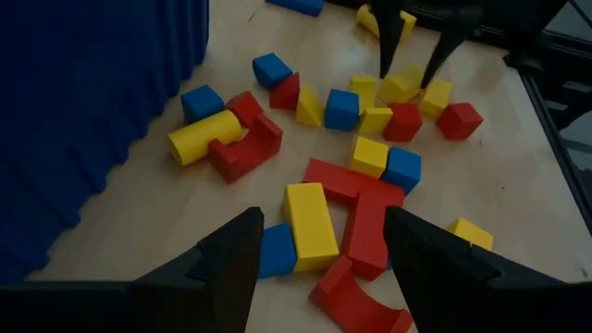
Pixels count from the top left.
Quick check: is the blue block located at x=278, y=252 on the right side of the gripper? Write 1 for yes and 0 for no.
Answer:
0
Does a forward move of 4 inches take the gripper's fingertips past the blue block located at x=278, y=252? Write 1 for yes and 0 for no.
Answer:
1
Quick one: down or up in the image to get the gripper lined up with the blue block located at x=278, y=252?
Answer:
Down.
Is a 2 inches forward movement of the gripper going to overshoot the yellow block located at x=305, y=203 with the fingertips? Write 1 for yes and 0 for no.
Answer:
0
